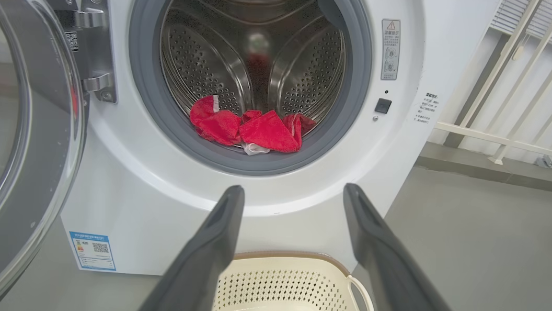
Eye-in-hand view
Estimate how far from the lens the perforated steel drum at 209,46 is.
608 mm or so.

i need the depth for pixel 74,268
Maybe 571 mm.

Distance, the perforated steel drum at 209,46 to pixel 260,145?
roughly 298 mm

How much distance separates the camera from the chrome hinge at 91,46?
Somewhere near 323 mm.

